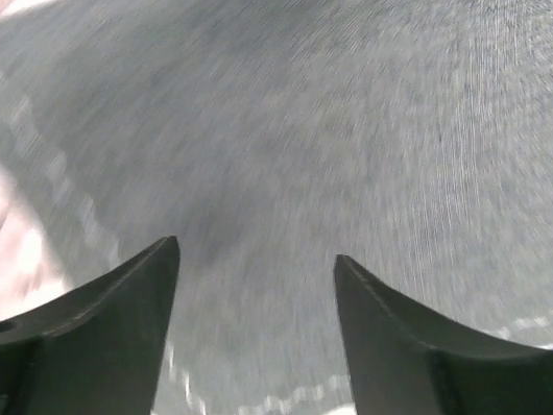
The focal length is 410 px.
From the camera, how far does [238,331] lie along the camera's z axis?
0.220 meters

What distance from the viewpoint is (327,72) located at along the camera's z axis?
17.0 centimetres

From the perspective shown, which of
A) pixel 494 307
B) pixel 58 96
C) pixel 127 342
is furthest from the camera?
pixel 494 307

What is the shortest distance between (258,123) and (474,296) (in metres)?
0.159

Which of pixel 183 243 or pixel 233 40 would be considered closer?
pixel 233 40

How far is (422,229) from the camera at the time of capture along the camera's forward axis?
0.685 ft

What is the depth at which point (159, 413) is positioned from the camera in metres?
0.238

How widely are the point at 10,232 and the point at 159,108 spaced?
3.47 inches

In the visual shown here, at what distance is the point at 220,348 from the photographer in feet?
0.733

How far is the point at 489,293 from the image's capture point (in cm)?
23.3

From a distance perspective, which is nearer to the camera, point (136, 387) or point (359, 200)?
point (136, 387)

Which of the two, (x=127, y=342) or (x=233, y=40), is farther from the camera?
(x=233, y=40)

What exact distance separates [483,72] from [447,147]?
1.39 inches

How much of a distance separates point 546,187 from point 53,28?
0.235 meters

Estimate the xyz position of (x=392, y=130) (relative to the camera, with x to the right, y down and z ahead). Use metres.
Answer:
(0.052, -0.034, 0.185)

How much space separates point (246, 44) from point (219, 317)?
135mm

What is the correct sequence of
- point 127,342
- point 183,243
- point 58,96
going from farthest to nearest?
1. point 183,243
2. point 58,96
3. point 127,342

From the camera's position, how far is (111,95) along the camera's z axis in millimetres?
162

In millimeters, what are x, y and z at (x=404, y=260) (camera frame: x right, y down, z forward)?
(67, 28, 215)

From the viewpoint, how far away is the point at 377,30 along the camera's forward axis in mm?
166

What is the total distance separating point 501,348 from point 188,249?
0.494 feet

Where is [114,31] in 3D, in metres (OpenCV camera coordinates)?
(-0.061, -0.066, 0.153)

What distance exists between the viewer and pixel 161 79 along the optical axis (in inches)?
6.39
